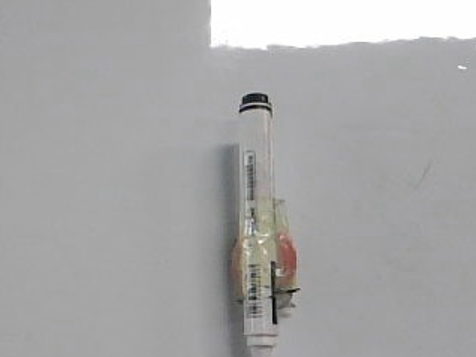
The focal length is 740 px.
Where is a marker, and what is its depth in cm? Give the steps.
Position in the image: (258, 205)
Opposite edges: (237, 245), (276, 244)
Apparent span = √((276 − 237)² + (245 − 244)²) = 39 px
True span ≈ 1.7 cm
Distance from the camera = focal length × true span ÷ apparent span = 740 × 1.7 ÷ 39 = 32.3 cm
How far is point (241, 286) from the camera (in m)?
0.327
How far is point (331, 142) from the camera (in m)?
0.363
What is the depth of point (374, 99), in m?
0.369
